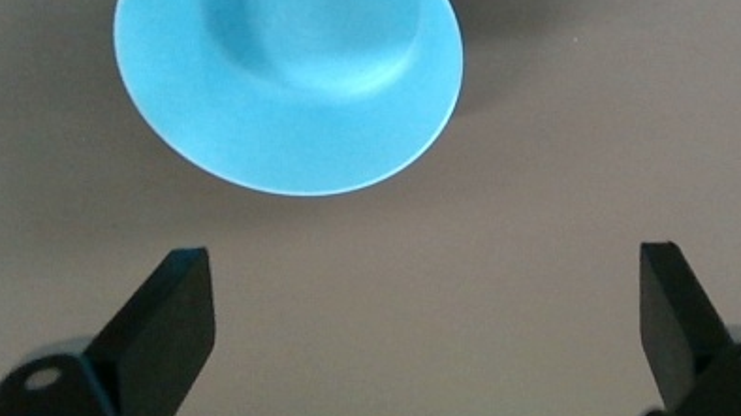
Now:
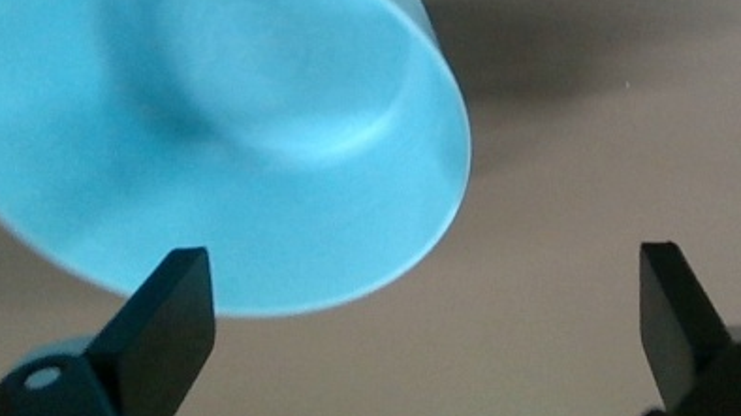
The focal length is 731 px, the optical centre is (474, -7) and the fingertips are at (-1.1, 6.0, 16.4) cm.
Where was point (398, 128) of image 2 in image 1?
[412, 65]
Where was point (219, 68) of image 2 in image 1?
[285, 25]
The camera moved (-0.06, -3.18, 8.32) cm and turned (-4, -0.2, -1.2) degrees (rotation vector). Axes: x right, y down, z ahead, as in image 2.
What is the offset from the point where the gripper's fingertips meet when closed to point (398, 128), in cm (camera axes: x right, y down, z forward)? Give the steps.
Same point in image 1: (412, 65)
Lens distortion: small
Corrected for the turn = (412, 65) rotated by (4, 0.2, 1.2) degrees = (414, 12)
Shift in y = 12 − 128 = -116 px
Pixels from centre = 12 − (-7) = 19 px
Depth = (focal length × move down − pixels from centre × move ahead) ÷ shift = (731 × (-3.18) − 19 × 8.32) ÷ (-116) = (-2324.58 − 158.08) ÷ (-116) = -2482.66 ÷ (-116) = 21.4 cm
Right of the camera = (x − centre x) × depth ÷ focal length = (398 − 474) × 21.4 ÷ 731 = -2.2 cm
Down from the camera = (y − centre y) × depth ÷ focal length = (128 − (-7)) × 21.4 ÷ 731 = 4.0 cm
From the fingertips = (right, down, depth) − fingertips = (-2.2, 4.0, 21.4) − (-1.1, 6.0, 16.4) = (-1.1, -2.0, 5.0) cm
Between the fingers? no
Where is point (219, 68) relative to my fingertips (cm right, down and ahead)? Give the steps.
Same point in image 1: (285, 25)
Lens distortion: small
Corrected for the turn = (285, 25) rotated by (4, 0.2, 1.2) degrees = (288, -30)
Shift in y = -30 − 68 = -98 px
Pixels from centre = -30 − (-7) = -23 px
Depth = (focal length × move down − pixels from centre × move ahead) ÷ shift = (731 × (-3.18) − (-23) × 8.32) ÷ (-98) = (-2324.58 − (-191.36)) ÷ (-98) = -2133.22 ÷ (-98) = 21.8 cm
Right of the camera = (x − centre x) × depth ÷ focal length = (219 − 474) × 21.8 ÷ 731 = -7.6 cm
Down from the camera = (y − centre y) × depth ÷ focal length = (68 − (-7)) × 21.8 ÷ 731 = 2.2 cm
From the fingertips = (right, down, depth) − fingertips = (-7.6, 2.2, 21.8) − (-1.1, 6.0, 16.4) = (-6.5, -3.8, 5.4) cm
Between the fingers? no
